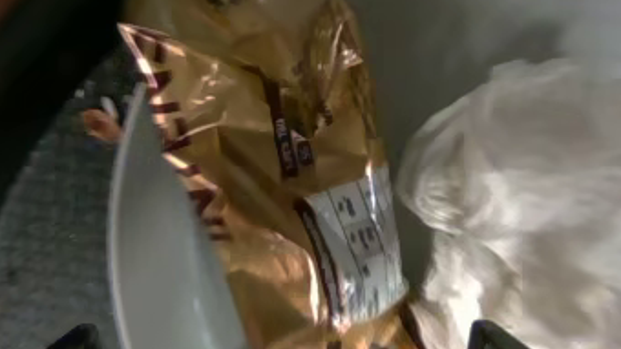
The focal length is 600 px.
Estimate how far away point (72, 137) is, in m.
0.14
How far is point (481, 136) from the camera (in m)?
0.12
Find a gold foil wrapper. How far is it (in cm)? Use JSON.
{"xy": [238, 26], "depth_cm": 9.6}
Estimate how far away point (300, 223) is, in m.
0.11
